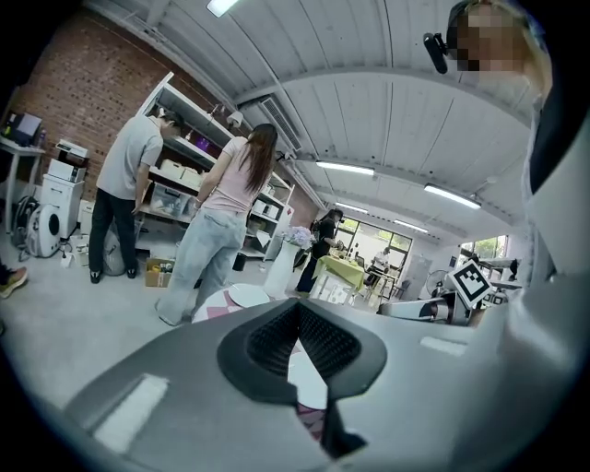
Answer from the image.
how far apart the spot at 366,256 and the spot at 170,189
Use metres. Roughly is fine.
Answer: 5.7 meters
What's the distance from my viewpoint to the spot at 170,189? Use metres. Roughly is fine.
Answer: 1.1 meters
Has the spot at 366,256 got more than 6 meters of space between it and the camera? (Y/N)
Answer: N
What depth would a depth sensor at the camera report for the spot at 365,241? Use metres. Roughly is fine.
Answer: 5.0 meters
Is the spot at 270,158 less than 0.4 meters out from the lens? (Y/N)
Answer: N
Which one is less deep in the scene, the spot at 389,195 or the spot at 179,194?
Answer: the spot at 179,194
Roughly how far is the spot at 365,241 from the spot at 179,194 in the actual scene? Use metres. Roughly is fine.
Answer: 5.5 meters
